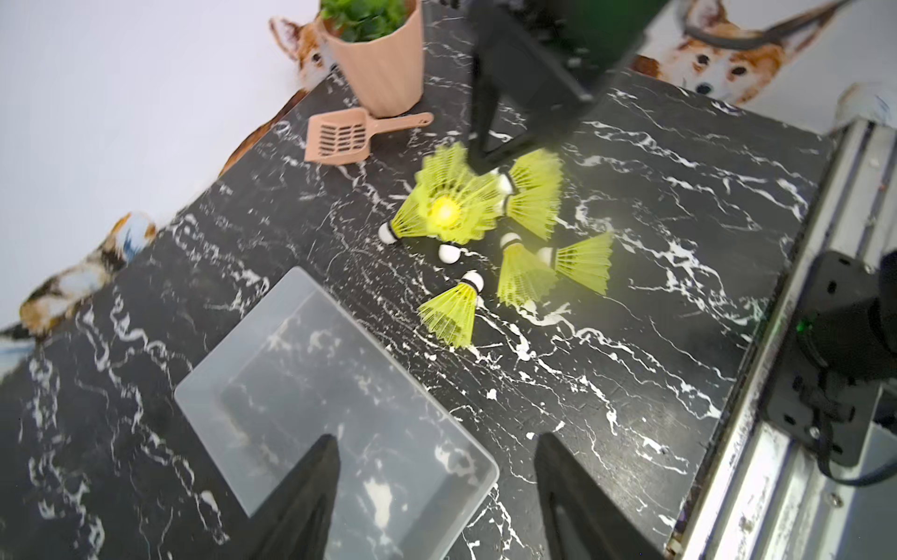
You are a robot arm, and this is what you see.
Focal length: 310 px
- From the camera, how far is the neon yellow plastic shuttlecock located at (456, 300)?
A: 33.6cm
B: 53.1cm
- A
- How far across, left or right, is the neon yellow plastic shuttlecock located at (456, 300) from the jaws?
- Right by 1.9cm
